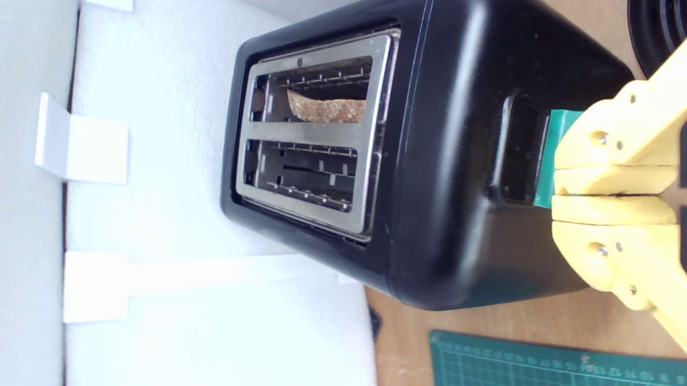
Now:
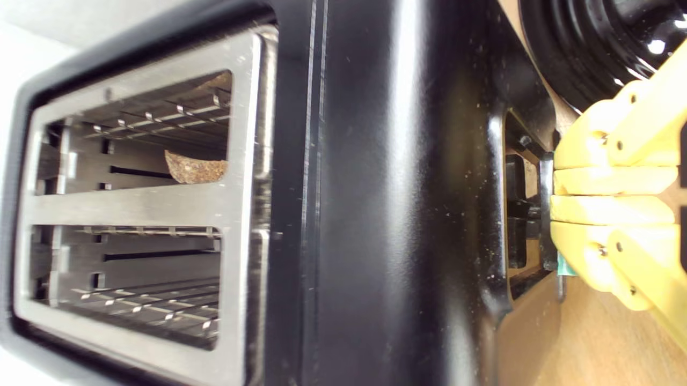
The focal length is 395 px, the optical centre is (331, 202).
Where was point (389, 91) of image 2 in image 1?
[452, 80]
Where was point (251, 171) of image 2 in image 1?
[376, 118]
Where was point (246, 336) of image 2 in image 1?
[366, 207]
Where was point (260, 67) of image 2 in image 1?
[388, 57]
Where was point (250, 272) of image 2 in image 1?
[370, 176]
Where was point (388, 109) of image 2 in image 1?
[450, 90]
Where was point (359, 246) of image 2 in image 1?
[424, 163]
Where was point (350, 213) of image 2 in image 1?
[422, 146]
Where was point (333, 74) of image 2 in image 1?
[426, 66]
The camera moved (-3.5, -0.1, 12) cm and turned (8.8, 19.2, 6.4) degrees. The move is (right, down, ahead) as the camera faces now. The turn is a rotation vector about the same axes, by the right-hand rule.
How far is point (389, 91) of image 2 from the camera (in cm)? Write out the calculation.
Same point in image 1: (452, 80)
Lens distortion: small
With the camera's turn undone = (452, 80) rotated by (-8.8, -19.2, -6.4) degrees = (304, 143)
Shift in x = 304 - 389 = -85 px
Pixels from centre = 304 - 331 = -27 px
Depth = (focal length * move right - pixels from centre * move ahead) / shift = (395 * (-3.5) - (-27) * 12) / (-85) = (-1382.5 - (-324)) / (-85) = -1058.5 / (-85) = 12.5 cm
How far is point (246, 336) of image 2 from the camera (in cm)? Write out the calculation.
Same point in image 1: (366, 207)
Lens distortion: small
With the camera's turn undone = (366, 207) rotated by (-8.8, -19.2, -6.4) degrees = (235, 273)
Shift in y = 273 - 336 = -63 px
Pixels from centre = 273 - 202 = 71 px
Depth = (focal length * move down - pixels from centre * move ahead) / shift = (395 * (-0.1) - 71 * 12) / (-63) = (-39.5 - 852) / (-63) = -891.5 / (-63) = 14.2 cm
